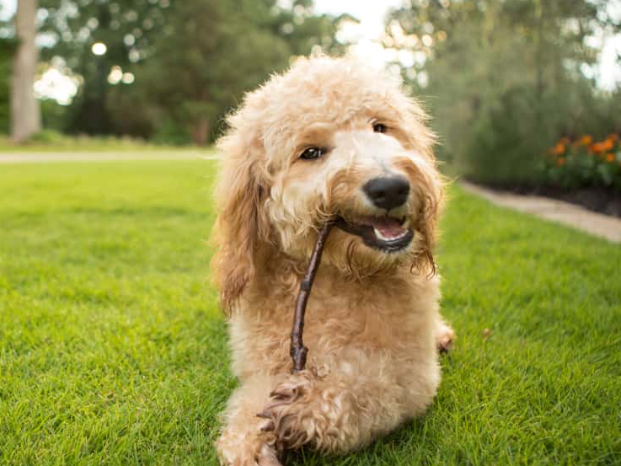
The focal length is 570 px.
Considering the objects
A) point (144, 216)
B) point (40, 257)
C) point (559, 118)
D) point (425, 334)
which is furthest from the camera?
point (559, 118)

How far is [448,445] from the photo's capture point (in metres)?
1.98

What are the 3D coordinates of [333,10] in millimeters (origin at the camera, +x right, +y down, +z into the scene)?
(1760, -17546, 45374)

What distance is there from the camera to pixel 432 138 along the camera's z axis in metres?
2.63

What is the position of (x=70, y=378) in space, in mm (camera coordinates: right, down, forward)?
(-1046, 635, 2428)

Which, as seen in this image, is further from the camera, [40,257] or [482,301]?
[40,257]

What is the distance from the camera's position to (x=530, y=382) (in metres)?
2.42

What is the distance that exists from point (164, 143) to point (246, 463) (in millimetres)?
33418

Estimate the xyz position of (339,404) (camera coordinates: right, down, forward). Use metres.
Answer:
(0.09, 0.57, 1.90)

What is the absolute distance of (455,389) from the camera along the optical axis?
241 centimetres

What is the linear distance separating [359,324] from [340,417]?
0.40 meters

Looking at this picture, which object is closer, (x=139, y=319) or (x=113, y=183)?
(x=139, y=319)

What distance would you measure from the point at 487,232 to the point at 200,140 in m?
31.2

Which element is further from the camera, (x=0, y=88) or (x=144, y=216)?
(x=0, y=88)

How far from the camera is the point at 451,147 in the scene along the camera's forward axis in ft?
34.3

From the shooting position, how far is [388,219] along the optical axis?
80.8 inches

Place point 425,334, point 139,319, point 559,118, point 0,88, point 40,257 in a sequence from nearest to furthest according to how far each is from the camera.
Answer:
point 425,334
point 139,319
point 40,257
point 559,118
point 0,88

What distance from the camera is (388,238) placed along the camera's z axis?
2.04m

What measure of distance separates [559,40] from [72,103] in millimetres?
36004

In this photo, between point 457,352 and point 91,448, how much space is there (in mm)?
1715

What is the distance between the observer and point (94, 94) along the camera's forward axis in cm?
3724

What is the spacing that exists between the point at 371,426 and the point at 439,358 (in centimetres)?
92

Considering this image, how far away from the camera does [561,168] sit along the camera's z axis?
322 inches
